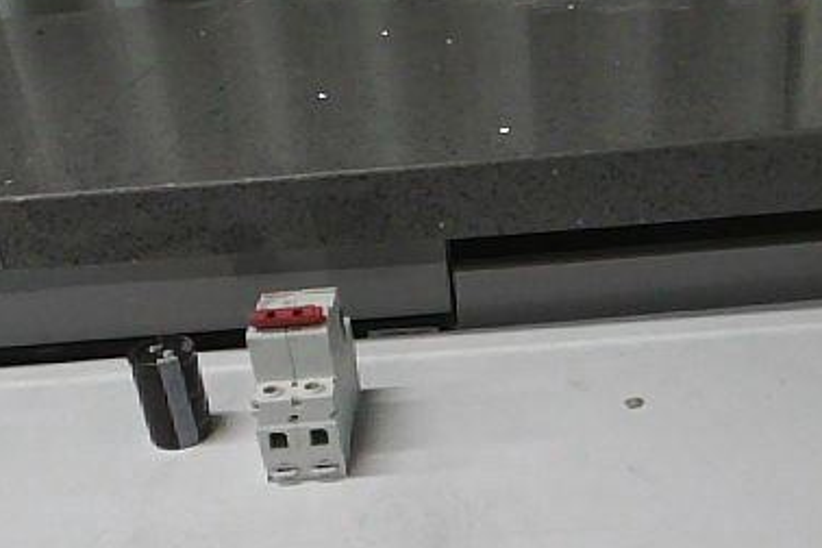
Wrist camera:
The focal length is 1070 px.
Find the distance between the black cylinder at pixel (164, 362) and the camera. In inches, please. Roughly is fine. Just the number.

19

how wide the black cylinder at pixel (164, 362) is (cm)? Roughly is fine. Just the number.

3

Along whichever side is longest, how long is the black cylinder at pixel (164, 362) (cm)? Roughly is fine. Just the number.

5

